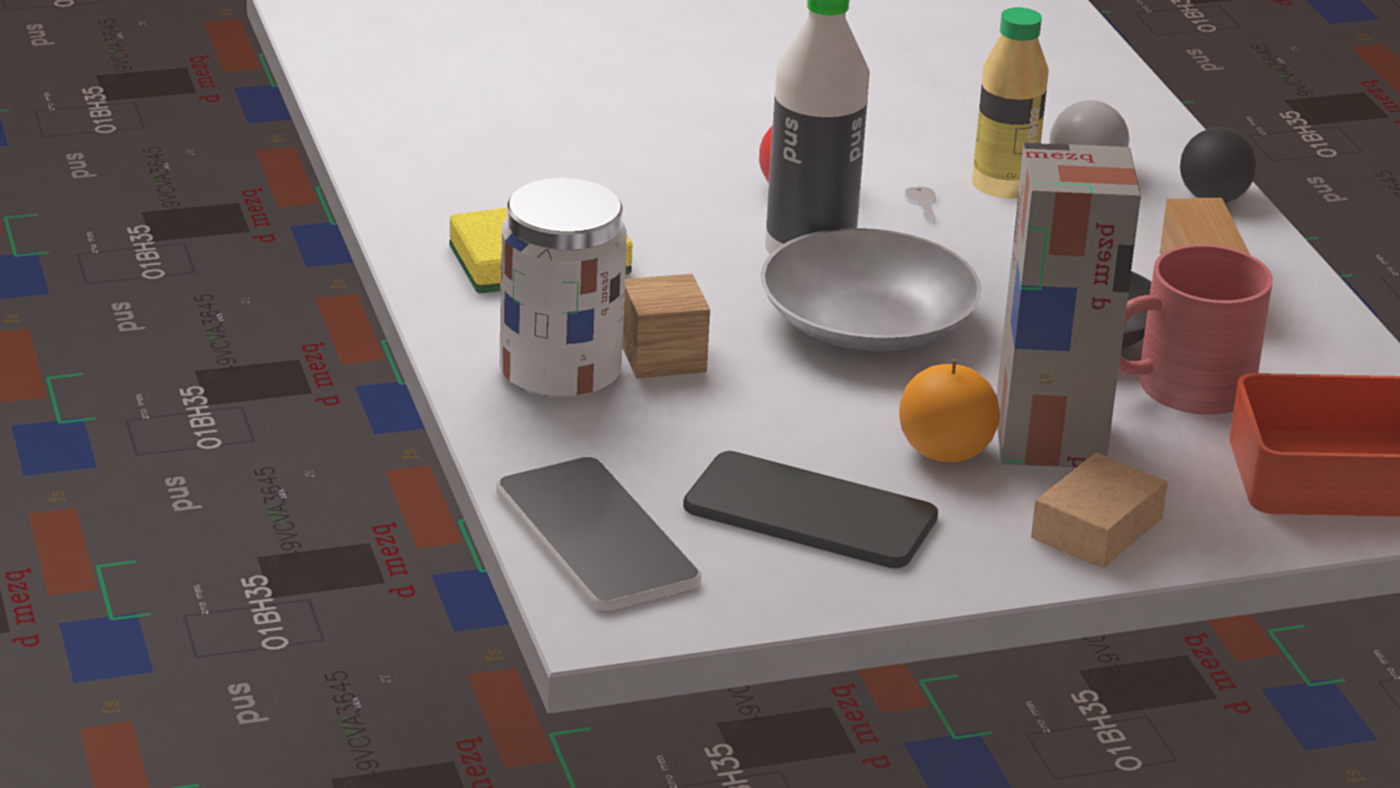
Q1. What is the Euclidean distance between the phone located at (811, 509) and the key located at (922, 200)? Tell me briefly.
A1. Estimated: 1.4 ft.

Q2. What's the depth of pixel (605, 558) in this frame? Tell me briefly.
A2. Roughly 6.9 ft.

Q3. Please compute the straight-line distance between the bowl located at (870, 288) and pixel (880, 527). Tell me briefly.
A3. Close to 1.0 ft.

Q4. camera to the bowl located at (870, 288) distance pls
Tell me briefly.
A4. It's about 7.9 ft away.

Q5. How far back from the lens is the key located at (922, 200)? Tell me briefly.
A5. Around 8.3 ft.

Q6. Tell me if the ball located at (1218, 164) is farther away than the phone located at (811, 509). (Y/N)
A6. Y

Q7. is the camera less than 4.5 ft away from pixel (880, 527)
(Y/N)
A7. N

